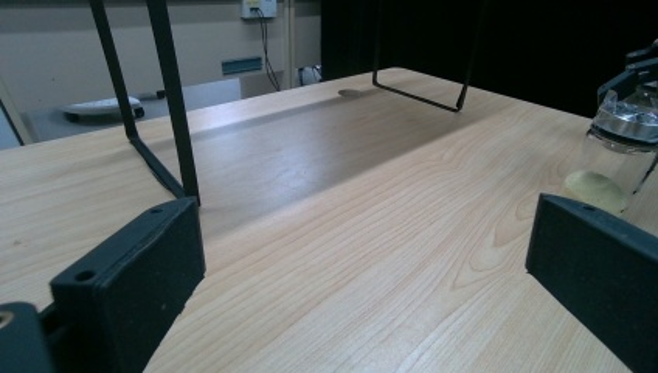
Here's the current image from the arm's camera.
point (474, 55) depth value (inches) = 24
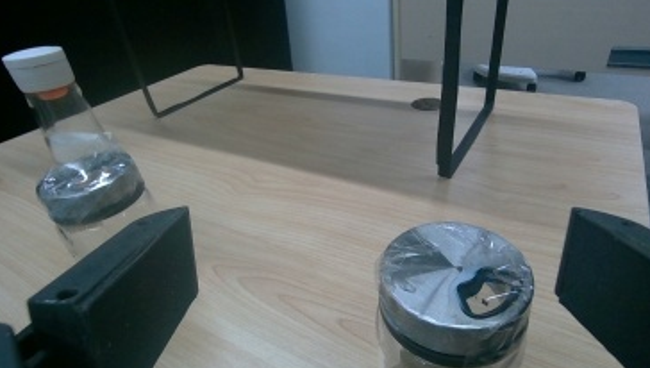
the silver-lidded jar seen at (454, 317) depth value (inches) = 5
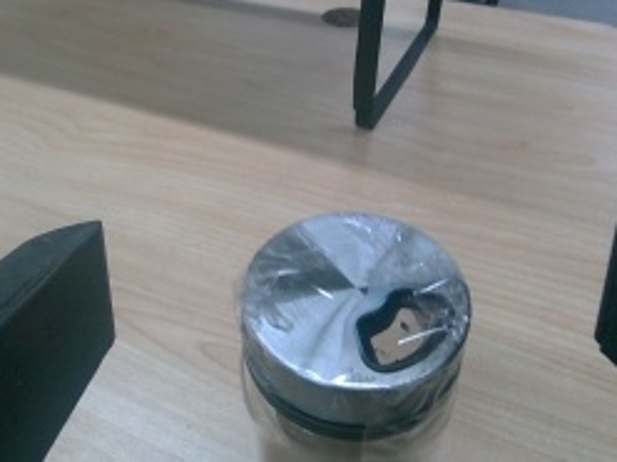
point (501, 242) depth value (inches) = 13
